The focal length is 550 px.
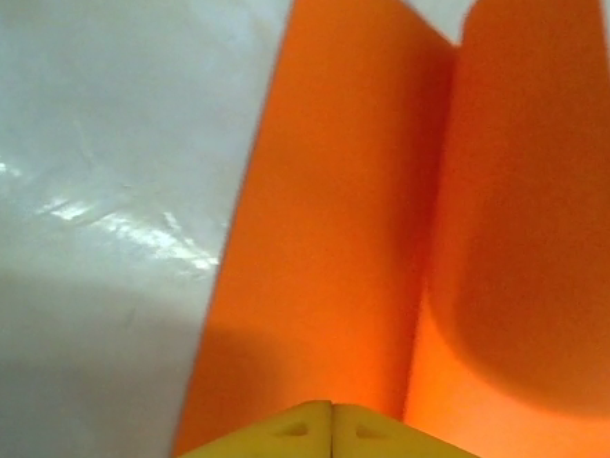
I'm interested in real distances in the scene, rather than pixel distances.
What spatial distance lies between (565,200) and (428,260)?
0.05m

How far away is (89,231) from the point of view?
75mm

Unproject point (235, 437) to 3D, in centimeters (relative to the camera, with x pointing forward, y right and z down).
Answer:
(7.8, -1.0, 3.0)

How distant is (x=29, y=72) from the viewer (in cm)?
6.6

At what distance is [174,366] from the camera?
88 mm

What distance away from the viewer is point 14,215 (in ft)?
0.22

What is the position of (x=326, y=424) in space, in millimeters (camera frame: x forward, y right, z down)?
(82, 3, 29)

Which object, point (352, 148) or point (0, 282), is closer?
point (0, 282)

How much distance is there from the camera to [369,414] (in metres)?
0.09

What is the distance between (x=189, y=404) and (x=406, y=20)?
3.27 inches

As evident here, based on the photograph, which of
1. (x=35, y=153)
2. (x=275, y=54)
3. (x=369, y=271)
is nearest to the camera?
(x=35, y=153)

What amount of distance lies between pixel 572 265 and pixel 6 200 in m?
0.08

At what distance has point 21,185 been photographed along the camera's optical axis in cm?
6.8

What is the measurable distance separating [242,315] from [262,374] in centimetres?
1.3

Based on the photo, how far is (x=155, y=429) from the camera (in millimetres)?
89

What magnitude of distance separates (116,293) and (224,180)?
0.02 m

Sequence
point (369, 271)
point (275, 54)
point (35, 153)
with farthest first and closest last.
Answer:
point (369, 271), point (275, 54), point (35, 153)

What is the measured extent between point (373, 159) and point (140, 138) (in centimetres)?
4.9

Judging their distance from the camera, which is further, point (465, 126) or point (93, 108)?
point (465, 126)

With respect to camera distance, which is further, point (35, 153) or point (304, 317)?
point (304, 317)

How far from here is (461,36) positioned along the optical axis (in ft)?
0.37

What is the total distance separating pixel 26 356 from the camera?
7.3cm

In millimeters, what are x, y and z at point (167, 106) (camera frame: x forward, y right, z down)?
(79, -20, -17)
